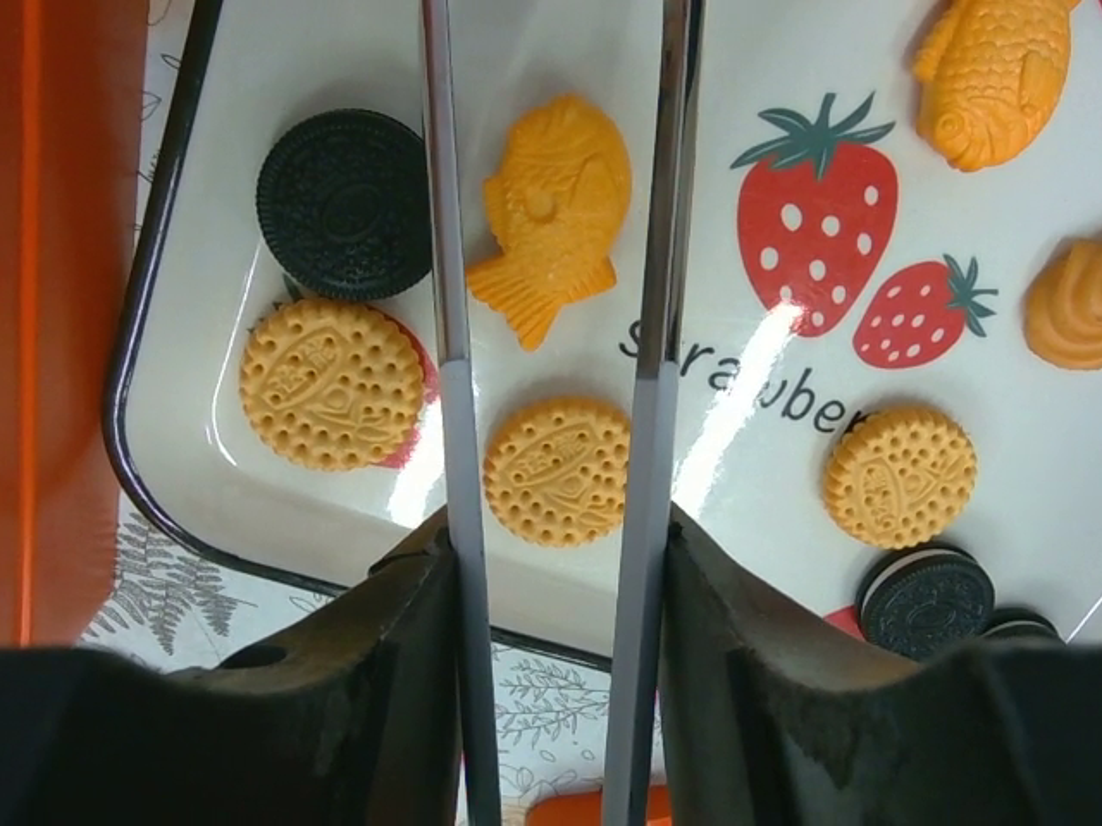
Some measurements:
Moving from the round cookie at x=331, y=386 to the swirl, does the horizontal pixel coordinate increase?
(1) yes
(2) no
1
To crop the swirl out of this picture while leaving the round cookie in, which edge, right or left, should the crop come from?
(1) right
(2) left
1
